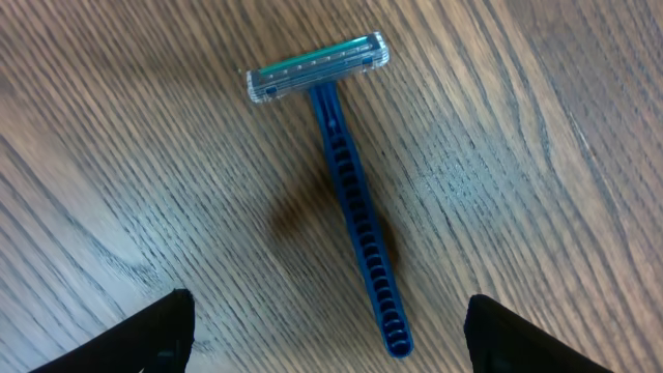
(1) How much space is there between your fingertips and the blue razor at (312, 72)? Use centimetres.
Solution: Right now, the blue razor at (312, 72) is 7 cm from the gripper tips.
